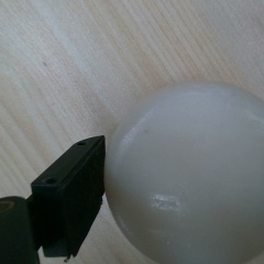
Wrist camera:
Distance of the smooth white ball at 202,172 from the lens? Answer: I'd estimate 6.9 cm.
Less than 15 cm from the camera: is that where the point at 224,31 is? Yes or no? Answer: yes
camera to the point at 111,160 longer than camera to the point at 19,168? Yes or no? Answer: no
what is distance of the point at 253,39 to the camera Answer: About 9.3 cm.
